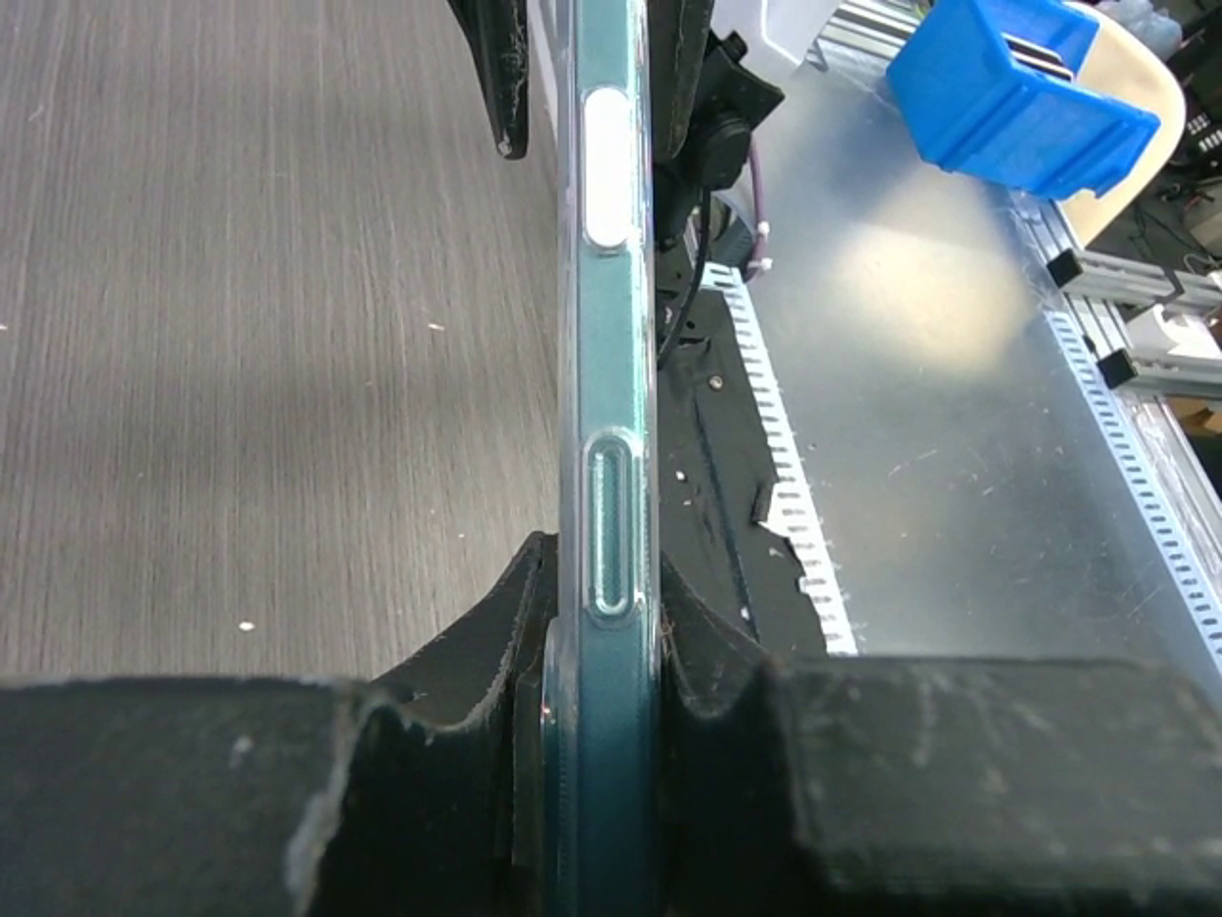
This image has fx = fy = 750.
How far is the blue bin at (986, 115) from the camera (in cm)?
68.9
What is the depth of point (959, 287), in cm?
64.2
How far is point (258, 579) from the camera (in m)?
0.32
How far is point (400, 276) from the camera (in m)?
0.42
